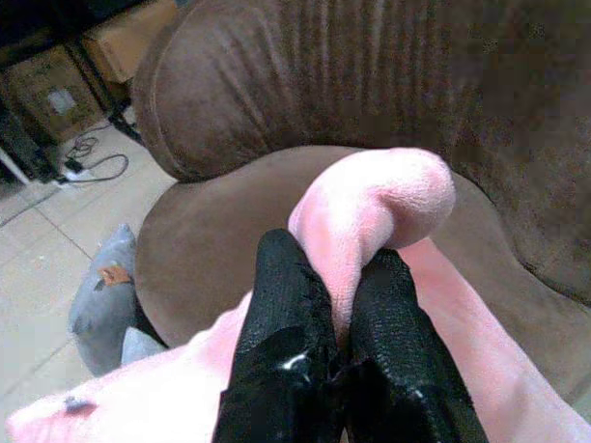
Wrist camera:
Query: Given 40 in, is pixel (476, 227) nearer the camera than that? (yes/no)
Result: yes
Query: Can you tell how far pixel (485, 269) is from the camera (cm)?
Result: Roughly 52.2 cm from the viewpoint.
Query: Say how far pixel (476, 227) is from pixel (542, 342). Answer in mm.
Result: About 187 mm, straight-line.
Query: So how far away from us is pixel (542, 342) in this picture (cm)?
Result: Close to 45.2 cm.
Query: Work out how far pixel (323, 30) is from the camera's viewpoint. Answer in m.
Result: It's about 0.710 m away.
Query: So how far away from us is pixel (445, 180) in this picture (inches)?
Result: Estimated at 3.0 in.
